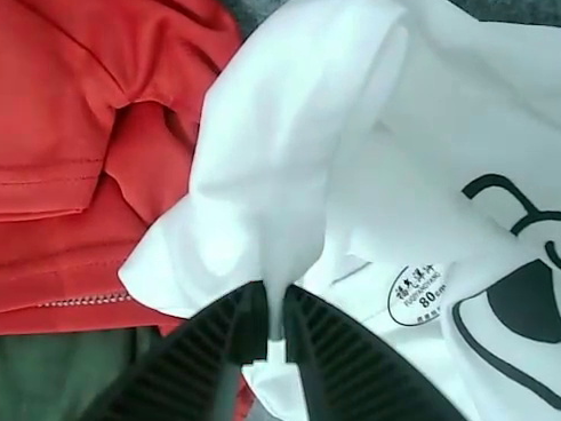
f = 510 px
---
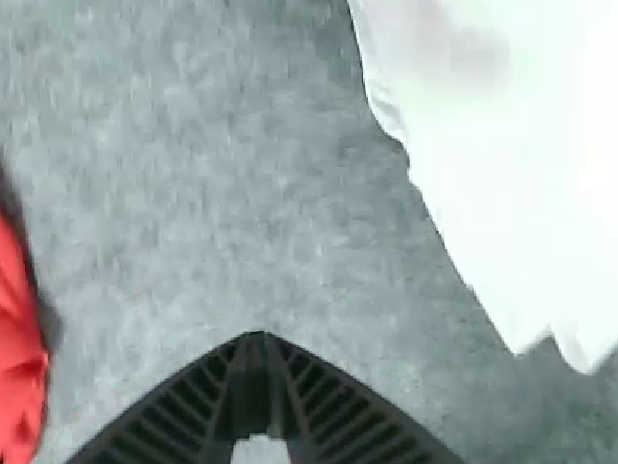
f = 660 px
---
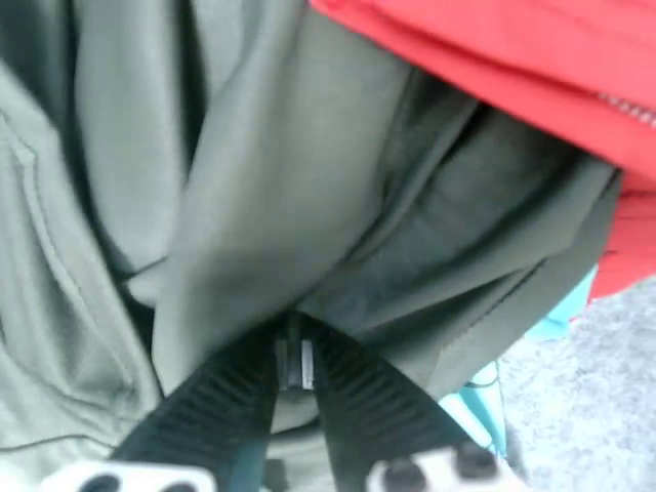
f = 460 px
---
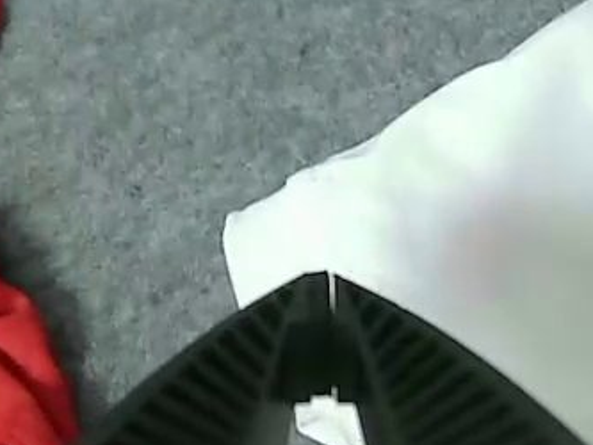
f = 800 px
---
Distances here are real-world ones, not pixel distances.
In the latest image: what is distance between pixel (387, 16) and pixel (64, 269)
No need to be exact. roughly 13 centimeters
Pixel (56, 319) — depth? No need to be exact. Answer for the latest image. roughly 26 centimeters
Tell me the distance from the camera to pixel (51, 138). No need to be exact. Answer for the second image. roughly 23 centimeters
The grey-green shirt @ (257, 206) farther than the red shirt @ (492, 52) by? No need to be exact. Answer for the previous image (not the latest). roughly 4 centimeters
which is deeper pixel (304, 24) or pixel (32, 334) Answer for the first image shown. pixel (32, 334)
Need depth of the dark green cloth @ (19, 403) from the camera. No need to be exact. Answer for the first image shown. roughly 19 centimeters
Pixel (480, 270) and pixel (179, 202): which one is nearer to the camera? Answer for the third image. pixel (179, 202)
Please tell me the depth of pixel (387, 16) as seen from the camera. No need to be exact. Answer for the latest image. roughly 24 centimeters
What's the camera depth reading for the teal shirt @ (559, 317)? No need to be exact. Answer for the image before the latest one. roughly 13 centimeters
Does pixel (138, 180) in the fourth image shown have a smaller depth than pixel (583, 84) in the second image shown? no
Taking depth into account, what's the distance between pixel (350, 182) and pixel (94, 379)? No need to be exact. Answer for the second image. roughly 12 centimeters
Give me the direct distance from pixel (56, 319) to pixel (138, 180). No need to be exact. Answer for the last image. roughly 5 centimeters
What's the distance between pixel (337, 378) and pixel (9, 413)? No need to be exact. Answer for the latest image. roughly 14 centimeters
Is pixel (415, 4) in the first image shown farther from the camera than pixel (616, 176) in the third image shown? yes
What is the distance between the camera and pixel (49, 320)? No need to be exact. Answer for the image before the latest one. roughly 15 centimeters
